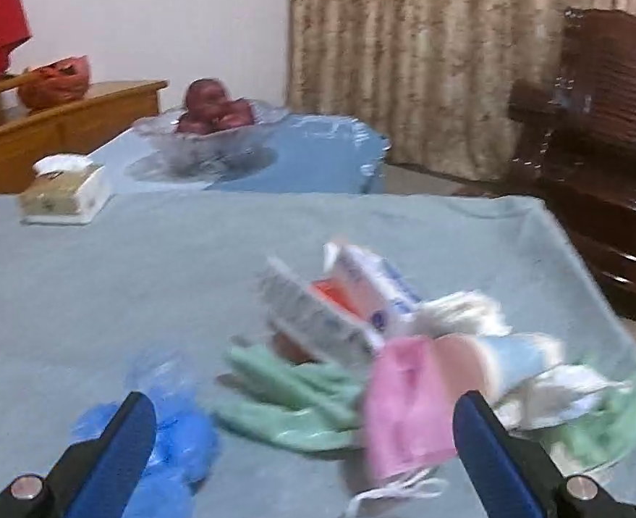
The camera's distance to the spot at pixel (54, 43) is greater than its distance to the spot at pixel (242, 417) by 1054 mm.
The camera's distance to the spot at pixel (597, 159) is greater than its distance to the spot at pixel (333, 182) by 838 mm.
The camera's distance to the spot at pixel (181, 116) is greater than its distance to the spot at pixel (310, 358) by 396 mm.
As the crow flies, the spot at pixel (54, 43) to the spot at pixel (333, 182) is 1385 mm.
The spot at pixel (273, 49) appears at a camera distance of 2400 mm.
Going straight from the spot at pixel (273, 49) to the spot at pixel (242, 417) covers 2521 mm.
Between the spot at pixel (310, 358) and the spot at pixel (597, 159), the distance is 1717 mm.
